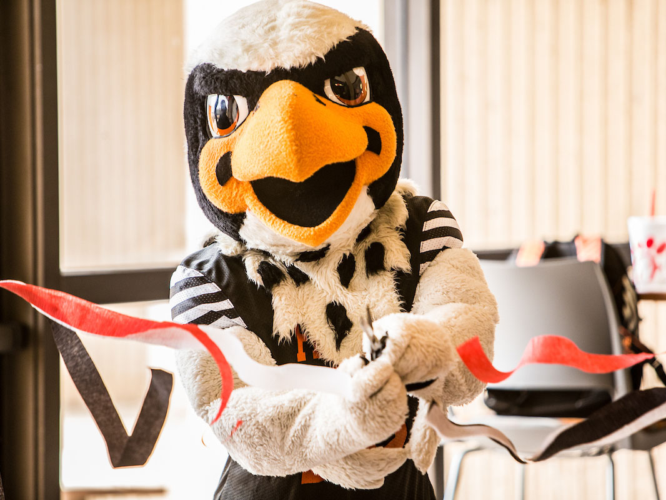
how wide is the chair backrest seen at (554, 314), more than 20 centimetres? Return a boolean.
Answer: true
Which of the two, the chair backrest seen at (554, 314) or the black ribbon seen at (107, 408), is further from the camera?
Answer: the chair backrest
